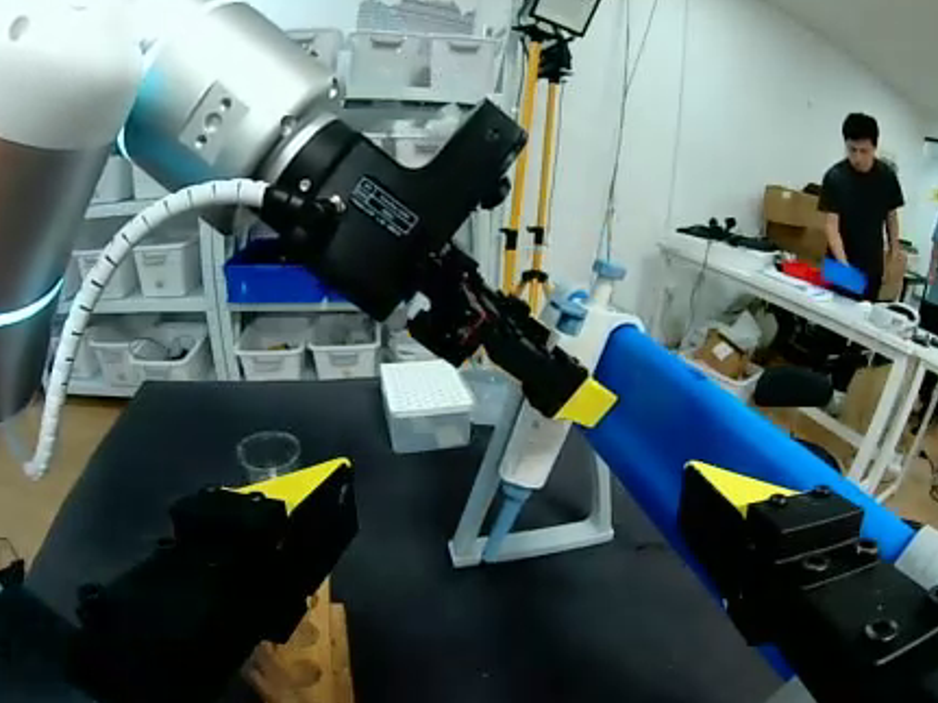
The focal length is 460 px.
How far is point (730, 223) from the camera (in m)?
2.170
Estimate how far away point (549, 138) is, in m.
1.947
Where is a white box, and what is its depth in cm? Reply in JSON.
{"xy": [427, 397], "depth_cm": 55.5}
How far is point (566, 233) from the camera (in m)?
2.545
